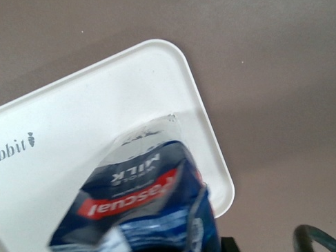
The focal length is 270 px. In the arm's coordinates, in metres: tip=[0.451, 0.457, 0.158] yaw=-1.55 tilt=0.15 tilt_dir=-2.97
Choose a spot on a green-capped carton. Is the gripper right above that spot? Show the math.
Green-capped carton: pixel (143, 208)
Going straight down, the gripper lands at: (155, 164)
Error right in the image ≈ -0.001 m
Error up in the image ≈ 0.044 m, ignoring height (the point only appears below the landing spot because of the viewpoint)
Image right, in the arm's axes = (cos(yaw), sin(yaw)) = (cos(-1.55), sin(-1.55)) = (0.021, -1.000)
Image up, in the arm's axes = (-sin(yaw), cos(yaw)) = (1.000, 0.021)
Move = error right × image right + error up × image up = -0.001 × (0.021, -1.000) + 0.044 × (1.000, 0.021) = (0.044, 0.002) m
Target = tip + move = (0.451, 0.457) + (0.044, 0.002) = (0.495, 0.459) m
Distance to move = √(0.044² + 0.002²) = 0.044 m
Lined up (within 0.02 m)? 0.044 ≥ 0.02, so no
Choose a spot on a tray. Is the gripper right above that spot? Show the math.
Tray: pixel (30, 188)
Going straight down, the gripper lands at: (155, 164)
Error right in the image ≈ -0.143 m
Error up in the image ≈ -0.022 m
Image right, in the arm's axes = (cos(yaw), sin(yaw)) = (cos(-1.55), sin(-1.55)) = (0.021, -1.000)
Image up, in the arm's axes = (-sin(yaw), cos(yaw)) = (1.000, 0.021)
Move = error right × image right + error up × image up = -0.143 × (0.021, -1.000) + (-0.022) × (1.000, 0.021) = (-0.025, 0.143) m
Target = tip + move = (0.451, 0.457) + (-0.025, 0.143) = (0.426, 0.600) m
Distance to move = √((-0.025)² + 0.143²) = 0.145 m
Lined up (within 0.02 m)? 0.145 ≥ 0.02, so no
